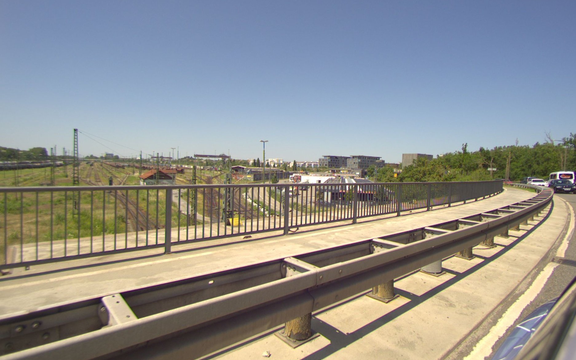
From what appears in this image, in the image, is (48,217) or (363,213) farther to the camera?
(48,217)

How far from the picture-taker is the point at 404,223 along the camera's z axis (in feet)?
25.9

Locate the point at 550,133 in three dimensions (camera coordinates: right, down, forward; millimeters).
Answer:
(47663, -8186, 56267)

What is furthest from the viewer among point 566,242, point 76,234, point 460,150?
point 460,150

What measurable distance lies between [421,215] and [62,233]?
43.1 metres

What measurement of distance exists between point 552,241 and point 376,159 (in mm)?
24585

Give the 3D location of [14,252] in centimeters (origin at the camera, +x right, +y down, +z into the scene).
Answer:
(-2826, 723, 3110)

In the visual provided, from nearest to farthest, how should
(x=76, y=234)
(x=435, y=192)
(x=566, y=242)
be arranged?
(x=566, y=242) → (x=435, y=192) → (x=76, y=234)

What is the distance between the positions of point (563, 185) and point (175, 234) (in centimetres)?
4498

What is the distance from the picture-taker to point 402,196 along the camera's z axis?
9.40 m

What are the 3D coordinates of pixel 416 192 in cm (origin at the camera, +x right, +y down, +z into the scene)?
(424, 40, 1013)

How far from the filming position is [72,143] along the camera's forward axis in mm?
46518

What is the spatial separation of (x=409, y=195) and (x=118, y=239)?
36217mm

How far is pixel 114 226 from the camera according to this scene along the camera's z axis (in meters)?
43.1

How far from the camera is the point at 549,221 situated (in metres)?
9.70

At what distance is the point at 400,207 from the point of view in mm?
11359

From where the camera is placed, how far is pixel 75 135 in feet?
154

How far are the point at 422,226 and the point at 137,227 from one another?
4763 centimetres

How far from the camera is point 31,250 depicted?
3076cm

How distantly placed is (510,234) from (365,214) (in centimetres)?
334

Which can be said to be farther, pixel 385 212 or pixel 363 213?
pixel 385 212

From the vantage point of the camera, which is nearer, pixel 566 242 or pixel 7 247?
pixel 566 242

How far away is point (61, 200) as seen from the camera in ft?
217
